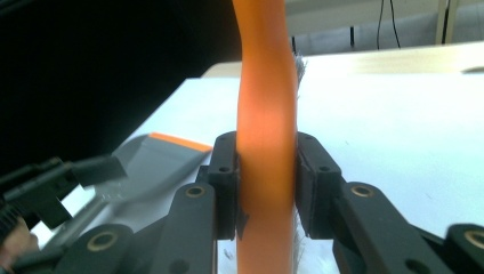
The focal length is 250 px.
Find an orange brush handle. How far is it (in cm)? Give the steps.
Pixel: (266, 118)
Edges: (236, 137), (295, 136)
Size in the image = sqrt((295 - 236)^2 + (137 - 136)^2) = 59 px
True size: about 2.1 cm
Depth = focal length * true size / size in the image = 250 * 2.1 / 59 = 8.9 cm
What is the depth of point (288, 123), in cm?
8.7
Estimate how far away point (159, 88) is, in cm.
103.5
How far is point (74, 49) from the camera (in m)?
0.818
